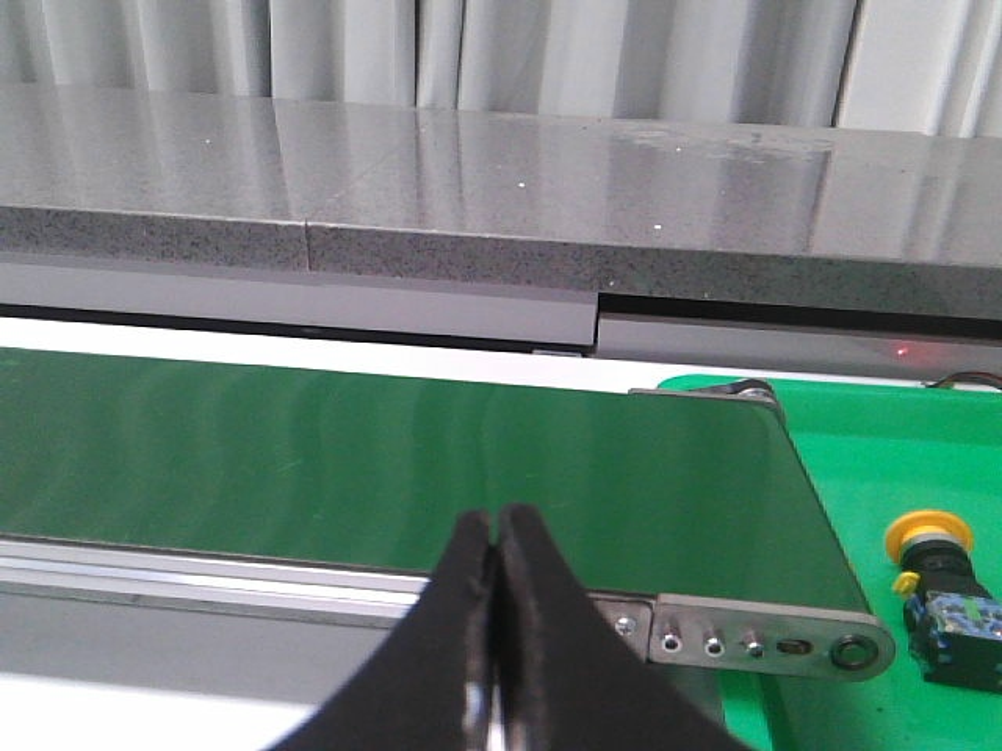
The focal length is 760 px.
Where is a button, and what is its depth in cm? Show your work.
Position in the image: (941, 592)
Endpoints: (924, 511), (972, 689)
Apparent span = √((972 - 924)² + (689 - 511)²) = 184 px
Actual span ≈ 8.2 cm
Depth = focal length · actual span / apparent span = 760 · 8.2 / 184 = 33.9 cm
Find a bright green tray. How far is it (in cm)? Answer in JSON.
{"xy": [879, 456], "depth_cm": 44.5}
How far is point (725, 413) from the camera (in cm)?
36.4
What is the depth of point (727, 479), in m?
0.319
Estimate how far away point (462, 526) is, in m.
0.106
